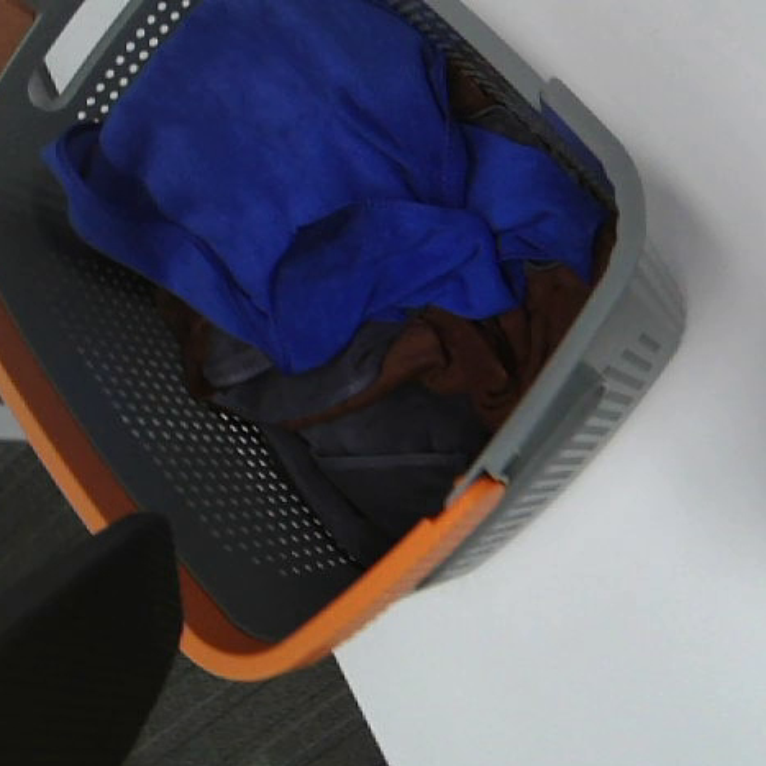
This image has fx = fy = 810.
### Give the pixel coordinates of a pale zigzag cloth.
not found

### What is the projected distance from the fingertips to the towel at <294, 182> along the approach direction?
39.6 cm

